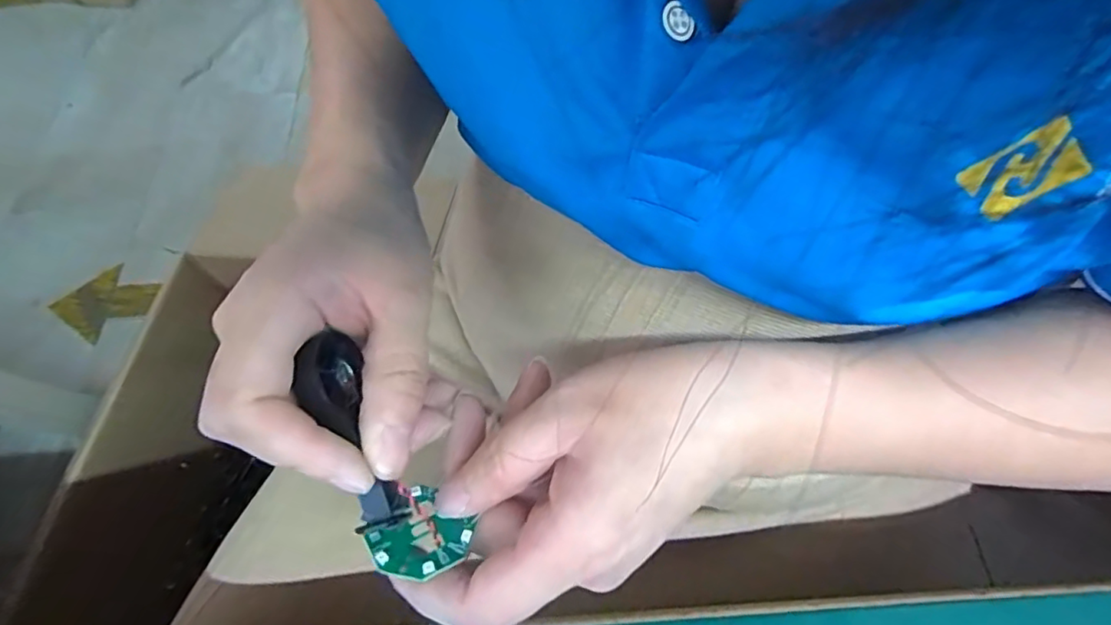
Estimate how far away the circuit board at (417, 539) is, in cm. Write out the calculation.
Opposite edges: (399, 579), (478, 516)
Physical size ≈ 3.3 cm
Size in the image = √((478 - 399)² + (579 - 516)²) = 101 px
Focal length ≈ 590 px
Depth = focal length · physical size / size in the image = 590 · 3.3 / 101 = 19.3 cm
